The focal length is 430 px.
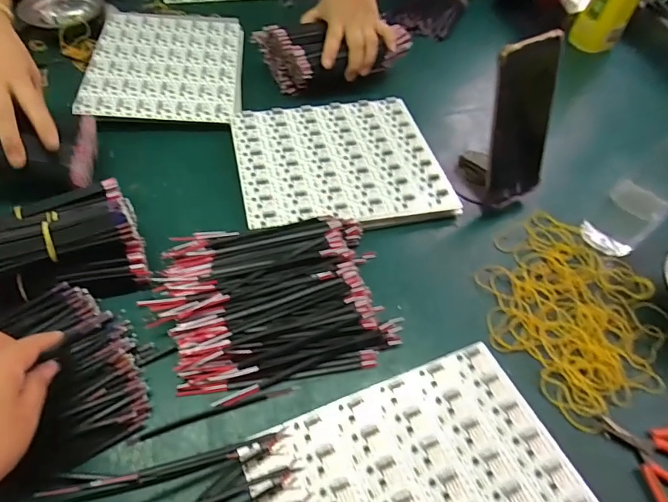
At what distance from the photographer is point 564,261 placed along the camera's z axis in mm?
457

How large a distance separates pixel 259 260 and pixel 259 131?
0.650 feet

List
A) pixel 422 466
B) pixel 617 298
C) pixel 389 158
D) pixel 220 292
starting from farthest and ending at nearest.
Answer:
1. pixel 389 158
2. pixel 617 298
3. pixel 220 292
4. pixel 422 466

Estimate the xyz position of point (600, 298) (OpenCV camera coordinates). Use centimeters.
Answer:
(25.4, 4.6, 44.1)

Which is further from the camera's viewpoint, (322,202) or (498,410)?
(322,202)

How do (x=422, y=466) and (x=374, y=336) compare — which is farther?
(x=374, y=336)

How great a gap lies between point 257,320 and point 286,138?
253 mm

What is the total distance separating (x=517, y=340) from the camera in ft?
1.353

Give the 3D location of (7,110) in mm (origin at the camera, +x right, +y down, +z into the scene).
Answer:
(-327, -140, 398)

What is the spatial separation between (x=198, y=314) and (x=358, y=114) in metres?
0.342

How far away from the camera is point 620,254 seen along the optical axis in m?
0.474

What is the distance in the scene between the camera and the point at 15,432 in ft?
0.816

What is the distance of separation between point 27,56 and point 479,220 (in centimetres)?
52.7

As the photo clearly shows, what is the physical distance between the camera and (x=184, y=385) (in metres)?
0.349

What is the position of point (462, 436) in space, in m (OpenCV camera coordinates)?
(0.102, 0.149, 0.356)

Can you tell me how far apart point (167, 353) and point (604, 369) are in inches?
14.89

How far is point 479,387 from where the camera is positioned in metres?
0.384

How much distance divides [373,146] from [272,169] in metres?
0.130

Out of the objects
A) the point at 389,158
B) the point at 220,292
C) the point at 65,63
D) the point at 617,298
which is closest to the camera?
the point at 220,292

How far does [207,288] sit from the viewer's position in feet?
1.264

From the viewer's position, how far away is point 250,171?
1.602 ft

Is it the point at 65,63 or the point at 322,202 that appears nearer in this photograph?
the point at 322,202

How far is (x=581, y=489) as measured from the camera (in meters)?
0.342
